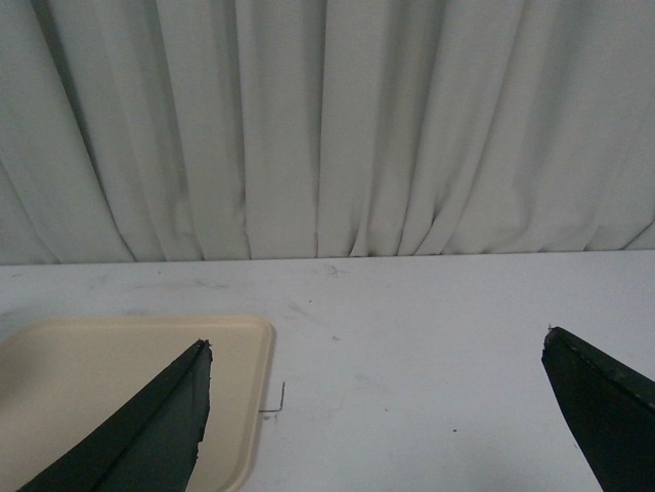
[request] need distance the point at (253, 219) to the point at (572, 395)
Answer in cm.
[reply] 51.8 centimetres
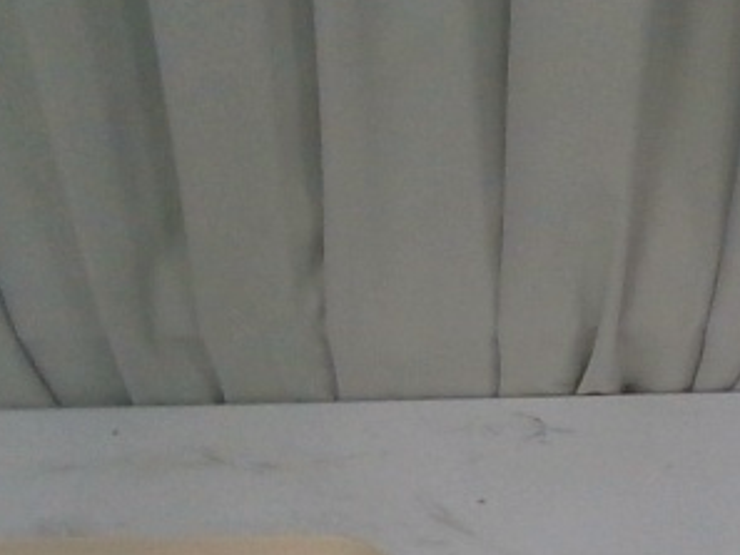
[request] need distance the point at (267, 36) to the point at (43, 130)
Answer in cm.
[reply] 13.6 centimetres
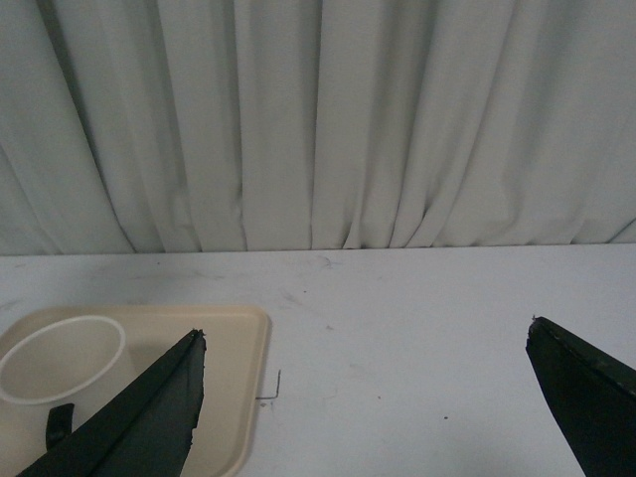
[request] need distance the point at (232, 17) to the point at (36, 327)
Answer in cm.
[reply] 43.8 centimetres
